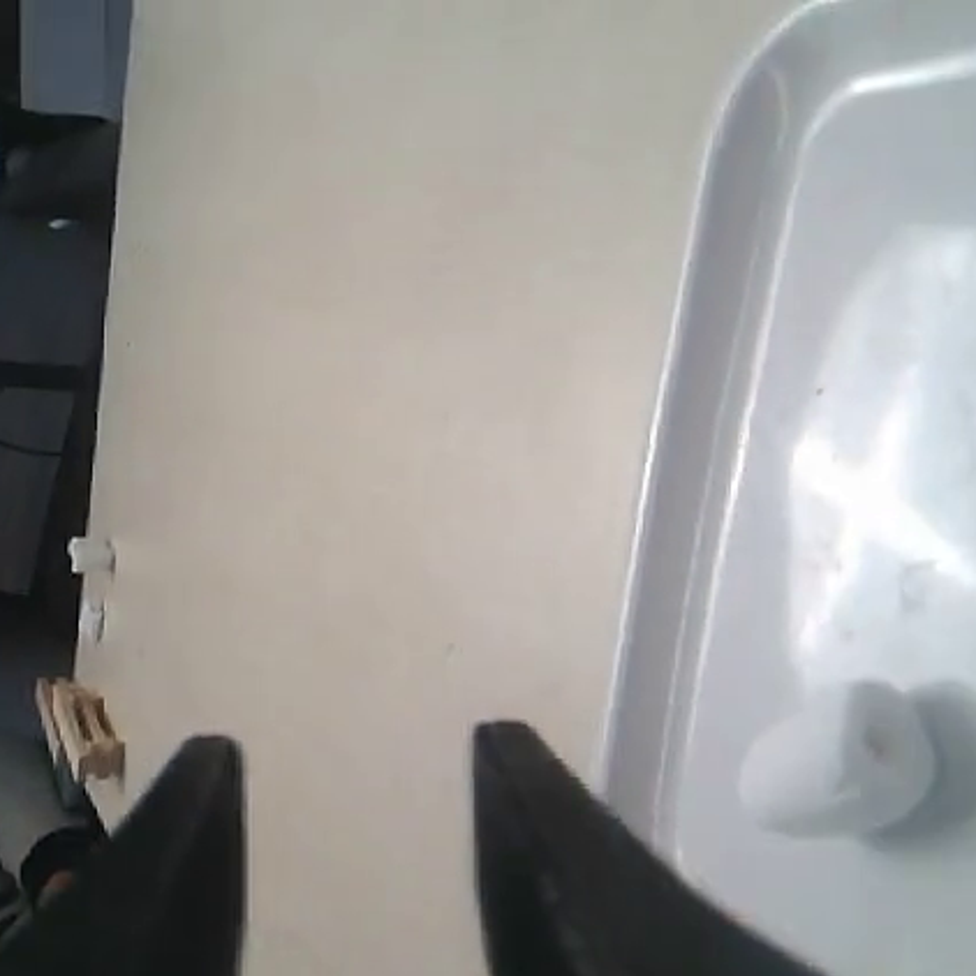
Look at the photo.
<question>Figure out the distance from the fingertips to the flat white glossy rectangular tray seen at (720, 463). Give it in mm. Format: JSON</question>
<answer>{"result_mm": 143}</answer>
